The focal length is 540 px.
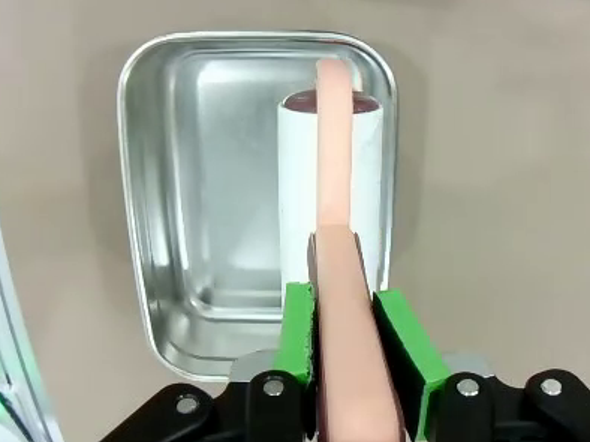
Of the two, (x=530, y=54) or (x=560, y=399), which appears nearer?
(x=560, y=399)

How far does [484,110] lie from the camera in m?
0.289

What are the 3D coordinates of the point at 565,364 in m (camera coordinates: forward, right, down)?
(0.354, 0.194, 0.108)

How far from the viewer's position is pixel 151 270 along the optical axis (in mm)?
286

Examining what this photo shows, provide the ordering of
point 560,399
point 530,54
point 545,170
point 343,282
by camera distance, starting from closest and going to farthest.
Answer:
1. point 560,399
2. point 343,282
3. point 530,54
4. point 545,170

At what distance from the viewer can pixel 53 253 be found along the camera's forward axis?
1.089 feet

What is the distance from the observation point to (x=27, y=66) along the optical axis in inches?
11.31

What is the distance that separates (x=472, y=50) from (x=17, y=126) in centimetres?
27.2

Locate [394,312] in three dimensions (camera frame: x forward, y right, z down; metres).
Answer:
(0.137, 0.025, 0.024)

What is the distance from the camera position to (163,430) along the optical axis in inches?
3.78

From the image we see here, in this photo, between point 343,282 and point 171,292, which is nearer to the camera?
point 343,282

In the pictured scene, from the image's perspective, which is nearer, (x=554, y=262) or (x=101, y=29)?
(x=101, y=29)

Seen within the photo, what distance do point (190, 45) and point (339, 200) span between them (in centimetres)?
12.2

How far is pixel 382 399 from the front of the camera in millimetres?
113

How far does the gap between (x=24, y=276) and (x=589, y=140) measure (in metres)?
0.375

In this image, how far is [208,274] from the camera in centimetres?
33.3

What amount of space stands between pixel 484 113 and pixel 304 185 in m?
0.148

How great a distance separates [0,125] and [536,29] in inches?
12.74

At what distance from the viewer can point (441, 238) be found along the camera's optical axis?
31.9cm

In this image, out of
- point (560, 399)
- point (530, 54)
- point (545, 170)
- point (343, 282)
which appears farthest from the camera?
point (545, 170)

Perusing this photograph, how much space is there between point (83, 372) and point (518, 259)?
311 millimetres

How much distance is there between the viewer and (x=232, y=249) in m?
0.326

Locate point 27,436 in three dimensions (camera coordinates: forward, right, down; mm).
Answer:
(578, -332, 264)
